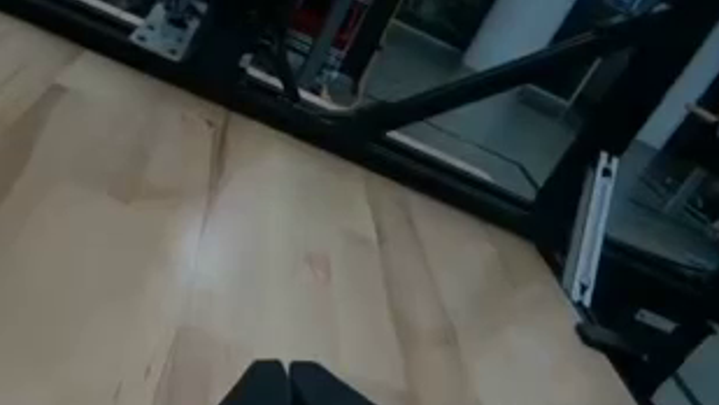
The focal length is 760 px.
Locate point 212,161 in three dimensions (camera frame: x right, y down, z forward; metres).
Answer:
(-0.114, -0.031, 0.575)

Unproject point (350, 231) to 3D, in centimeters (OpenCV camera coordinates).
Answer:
(-1.0, 2.3, 58.5)

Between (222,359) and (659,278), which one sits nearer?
(222,359)

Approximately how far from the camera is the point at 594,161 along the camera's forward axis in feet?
2.50

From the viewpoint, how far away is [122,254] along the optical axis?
0.40 m

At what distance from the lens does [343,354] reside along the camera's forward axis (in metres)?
0.42

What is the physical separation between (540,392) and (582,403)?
1.47 inches

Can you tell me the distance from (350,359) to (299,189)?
21.6 centimetres

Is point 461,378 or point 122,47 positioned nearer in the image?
point 461,378

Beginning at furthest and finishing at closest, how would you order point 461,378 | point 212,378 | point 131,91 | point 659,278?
point 659,278
point 131,91
point 461,378
point 212,378

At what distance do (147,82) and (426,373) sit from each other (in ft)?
1.23

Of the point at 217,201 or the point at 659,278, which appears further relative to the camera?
the point at 659,278

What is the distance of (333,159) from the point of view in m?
0.72

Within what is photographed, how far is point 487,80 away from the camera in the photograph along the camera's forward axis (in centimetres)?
72.8

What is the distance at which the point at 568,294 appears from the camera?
0.70m

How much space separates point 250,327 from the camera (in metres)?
0.40

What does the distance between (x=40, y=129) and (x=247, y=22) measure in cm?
26.6

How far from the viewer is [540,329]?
1.975ft

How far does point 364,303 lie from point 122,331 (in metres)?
0.19

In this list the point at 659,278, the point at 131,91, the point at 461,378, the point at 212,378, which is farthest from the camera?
the point at 659,278

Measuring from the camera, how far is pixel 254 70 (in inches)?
29.91

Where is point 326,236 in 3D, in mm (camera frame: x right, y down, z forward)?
(-26, 25, 554)

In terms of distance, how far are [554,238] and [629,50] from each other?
18.4cm
